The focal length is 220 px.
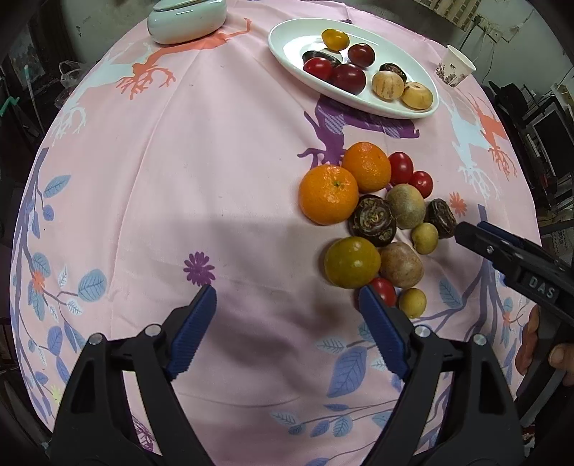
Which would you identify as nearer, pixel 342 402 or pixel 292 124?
pixel 342 402

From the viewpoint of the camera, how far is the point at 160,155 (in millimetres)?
174

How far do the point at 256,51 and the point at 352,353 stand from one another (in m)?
0.370

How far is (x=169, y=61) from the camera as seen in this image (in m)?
0.212

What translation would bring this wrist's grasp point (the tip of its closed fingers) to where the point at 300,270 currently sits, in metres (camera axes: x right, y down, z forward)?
(0.010, -0.002, 0.037)

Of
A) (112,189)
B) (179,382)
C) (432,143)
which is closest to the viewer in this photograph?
(179,382)

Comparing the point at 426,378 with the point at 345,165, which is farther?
the point at 345,165

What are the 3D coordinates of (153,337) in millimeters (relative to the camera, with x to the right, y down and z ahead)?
(-50, 41, 65)

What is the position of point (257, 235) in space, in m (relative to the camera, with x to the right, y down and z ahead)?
(-0.023, 0.006, 0.170)

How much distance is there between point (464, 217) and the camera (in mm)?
206

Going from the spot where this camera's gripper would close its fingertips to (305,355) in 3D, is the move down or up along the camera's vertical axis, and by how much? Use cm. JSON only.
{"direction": "down", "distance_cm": 6.3}

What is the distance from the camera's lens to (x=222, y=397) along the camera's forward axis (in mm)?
130

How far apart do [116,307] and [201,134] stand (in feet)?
0.569

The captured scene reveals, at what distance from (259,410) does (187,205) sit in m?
0.178

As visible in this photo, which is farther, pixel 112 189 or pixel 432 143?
pixel 432 143

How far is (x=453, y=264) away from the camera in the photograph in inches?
7.40

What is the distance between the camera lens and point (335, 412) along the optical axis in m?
0.134

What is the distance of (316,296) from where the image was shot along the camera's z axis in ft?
0.538

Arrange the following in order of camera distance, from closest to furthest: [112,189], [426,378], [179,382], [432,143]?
1. [426,378]
2. [179,382]
3. [112,189]
4. [432,143]

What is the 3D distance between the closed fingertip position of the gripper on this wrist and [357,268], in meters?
0.051

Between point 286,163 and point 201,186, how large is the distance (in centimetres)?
7.7

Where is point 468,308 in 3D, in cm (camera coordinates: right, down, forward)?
(20.8, 9.2, 17.7)

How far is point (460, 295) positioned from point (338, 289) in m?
0.155

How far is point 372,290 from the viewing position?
103 millimetres

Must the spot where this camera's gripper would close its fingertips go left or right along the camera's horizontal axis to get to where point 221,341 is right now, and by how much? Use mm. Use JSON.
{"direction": "left", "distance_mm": 49}

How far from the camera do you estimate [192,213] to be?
16.6 cm

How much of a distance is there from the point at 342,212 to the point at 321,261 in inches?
1.69
